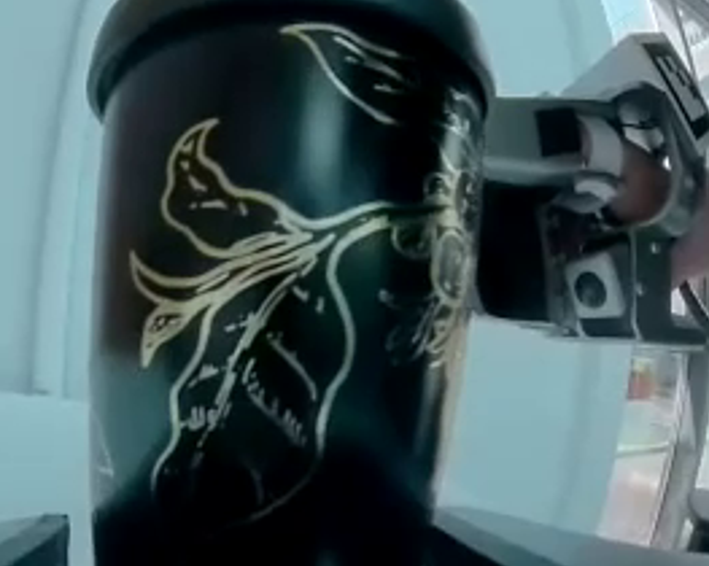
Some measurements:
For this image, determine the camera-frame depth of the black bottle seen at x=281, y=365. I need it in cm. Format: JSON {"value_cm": 6.7}
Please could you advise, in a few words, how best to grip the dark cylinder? Firmly but gently, around its sides
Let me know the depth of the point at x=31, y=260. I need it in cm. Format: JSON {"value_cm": 42.5}
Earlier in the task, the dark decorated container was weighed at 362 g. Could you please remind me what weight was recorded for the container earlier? It was 362 g
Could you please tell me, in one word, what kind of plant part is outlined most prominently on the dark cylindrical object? Leaves
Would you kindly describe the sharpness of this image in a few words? Somewhat soft and blurry
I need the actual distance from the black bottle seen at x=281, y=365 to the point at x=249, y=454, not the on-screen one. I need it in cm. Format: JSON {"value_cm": 1.7}
